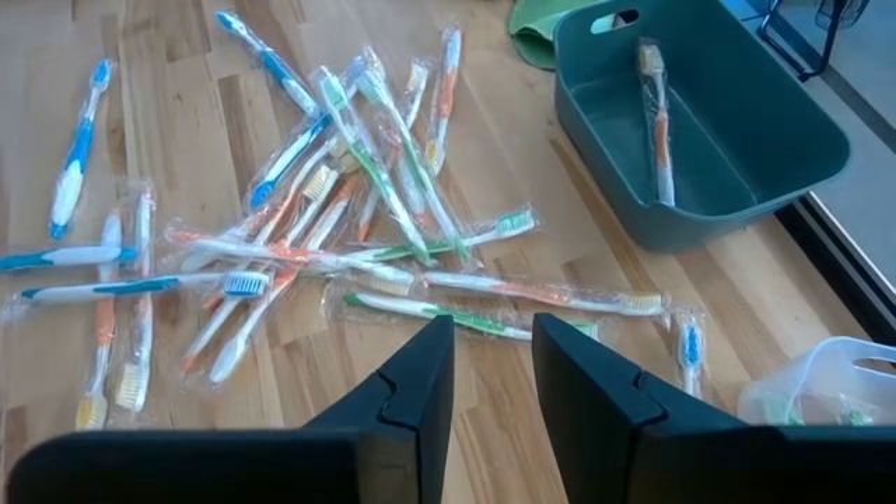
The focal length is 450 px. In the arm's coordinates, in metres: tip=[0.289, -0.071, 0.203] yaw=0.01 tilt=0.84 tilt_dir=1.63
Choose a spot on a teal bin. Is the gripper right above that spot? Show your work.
Teal bin: at (721, 147)
Going straight down, the gripper lands at: (488, 430)
Error right in the image ≈ 0.203 m
Error up in the image ≈ 0.223 m
Image right, in the arm's axes = (cos(yaw), sin(yaw)) = (cos(0.01), sin(0.01)) = (1.000, 0.010)
Image up, in the arm's axes = (-sin(yaw), cos(yaw)) = (-0.010, 1.000)
Move = error right * image right + error up * image up = 0.203 * (1.000, 0.010) + 0.223 * (-0.010, 1.000) = (0.201, 0.225) m
Goal = tip + move = (0.289, -0.071) + (0.201, 0.225) = (0.490, 0.154) m
Distance to move = sqrt(0.201^2 + 0.225^2) = 0.302 m
Lined up (within 0.02 m)? 0.302 >= 0.02, so no
